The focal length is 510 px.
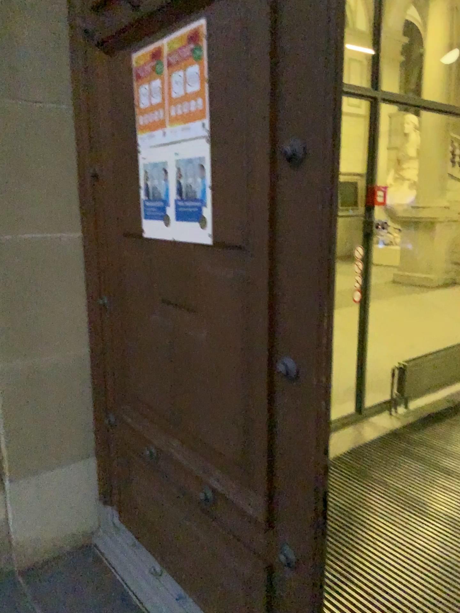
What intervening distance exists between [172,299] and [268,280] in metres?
0.52

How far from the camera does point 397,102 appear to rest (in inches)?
142

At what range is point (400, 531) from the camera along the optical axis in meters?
2.53

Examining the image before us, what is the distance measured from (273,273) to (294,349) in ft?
0.65

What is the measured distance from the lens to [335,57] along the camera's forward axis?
1052mm

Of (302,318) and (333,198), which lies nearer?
(333,198)

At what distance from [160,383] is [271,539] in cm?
66

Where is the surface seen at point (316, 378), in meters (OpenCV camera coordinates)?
(0.20, 0.18, 1.17)

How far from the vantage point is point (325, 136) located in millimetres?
1060

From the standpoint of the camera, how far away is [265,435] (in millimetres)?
1391

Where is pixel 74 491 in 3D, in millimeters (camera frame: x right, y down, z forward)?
(-709, 876, 2334)

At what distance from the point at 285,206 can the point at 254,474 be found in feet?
2.50

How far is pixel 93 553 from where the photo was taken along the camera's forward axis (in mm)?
2314

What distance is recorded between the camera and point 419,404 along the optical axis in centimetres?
397

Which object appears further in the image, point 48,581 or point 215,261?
point 48,581

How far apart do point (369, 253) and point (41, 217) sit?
2391 millimetres

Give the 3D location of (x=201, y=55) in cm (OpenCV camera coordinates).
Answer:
(-8, -67, 140)

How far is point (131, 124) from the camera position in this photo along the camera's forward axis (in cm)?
177

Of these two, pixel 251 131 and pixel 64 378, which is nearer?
pixel 251 131

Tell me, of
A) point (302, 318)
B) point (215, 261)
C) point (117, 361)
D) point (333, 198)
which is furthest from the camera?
point (117, 361)

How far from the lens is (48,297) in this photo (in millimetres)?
2125

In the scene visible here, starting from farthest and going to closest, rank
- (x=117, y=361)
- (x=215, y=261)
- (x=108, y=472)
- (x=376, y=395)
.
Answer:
(x=376, y=395) > (x=108, y=472) > (x=117, y=361) > (x=215, y=261)

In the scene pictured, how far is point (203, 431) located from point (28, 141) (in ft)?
4.25
